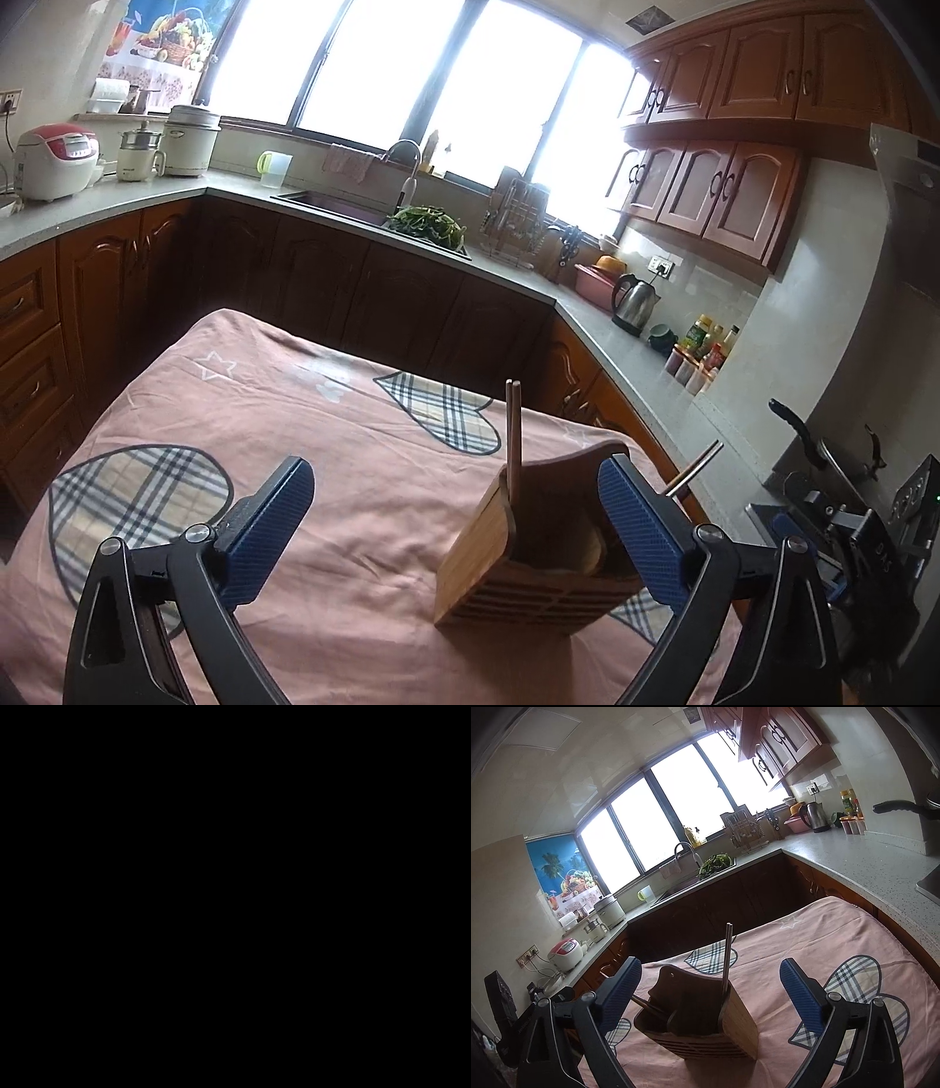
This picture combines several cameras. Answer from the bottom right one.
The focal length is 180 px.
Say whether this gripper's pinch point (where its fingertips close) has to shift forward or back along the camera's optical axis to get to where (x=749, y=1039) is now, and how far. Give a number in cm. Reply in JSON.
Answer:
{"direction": "forward", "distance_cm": 7.4}

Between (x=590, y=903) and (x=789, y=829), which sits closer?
(x=789, y=829)

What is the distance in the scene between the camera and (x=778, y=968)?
0.354 meters

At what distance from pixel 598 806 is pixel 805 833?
2423 millimetres

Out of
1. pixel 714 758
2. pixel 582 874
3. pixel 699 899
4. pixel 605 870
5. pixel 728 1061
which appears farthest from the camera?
pixel 605 870

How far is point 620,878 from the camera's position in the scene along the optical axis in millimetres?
2198

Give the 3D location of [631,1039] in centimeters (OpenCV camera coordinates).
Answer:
(-19.4, 32.5, 32.9)

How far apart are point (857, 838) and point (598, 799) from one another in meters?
2.607

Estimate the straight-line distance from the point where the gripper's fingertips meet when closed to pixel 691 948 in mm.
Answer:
1457

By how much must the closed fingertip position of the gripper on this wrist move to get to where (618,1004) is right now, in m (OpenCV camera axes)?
(-0.050, 0.015, -0.052)

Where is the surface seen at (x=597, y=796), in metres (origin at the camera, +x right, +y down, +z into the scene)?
(-1.385, -1.380, 1.603)

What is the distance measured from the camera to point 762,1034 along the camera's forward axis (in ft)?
0.778

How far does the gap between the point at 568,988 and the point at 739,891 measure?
4.004 ft

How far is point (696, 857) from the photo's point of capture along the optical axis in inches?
64.63

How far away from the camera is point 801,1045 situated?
0.182 metres

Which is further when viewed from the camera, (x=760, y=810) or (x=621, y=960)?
(x=760, y=810)

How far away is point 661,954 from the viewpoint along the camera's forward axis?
5.298ft

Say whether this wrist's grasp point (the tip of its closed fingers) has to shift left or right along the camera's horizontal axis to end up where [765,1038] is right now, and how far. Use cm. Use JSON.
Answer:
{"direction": "right", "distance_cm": 9.0}

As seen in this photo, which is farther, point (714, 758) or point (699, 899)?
point (714, 758)

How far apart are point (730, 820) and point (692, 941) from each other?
1097mm

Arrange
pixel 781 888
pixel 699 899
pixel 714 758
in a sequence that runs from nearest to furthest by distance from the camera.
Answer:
pixel 781 888, pixel 699 899, pixel 714 758

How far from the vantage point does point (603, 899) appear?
157.5 centimetres

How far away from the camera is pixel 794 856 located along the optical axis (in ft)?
2.845

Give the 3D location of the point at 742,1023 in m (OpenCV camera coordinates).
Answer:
(0.044, 0.152, 0.201)

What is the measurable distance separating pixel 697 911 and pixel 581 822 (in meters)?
2.170

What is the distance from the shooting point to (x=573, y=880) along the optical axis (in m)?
1.763

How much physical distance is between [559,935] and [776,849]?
201.1cm
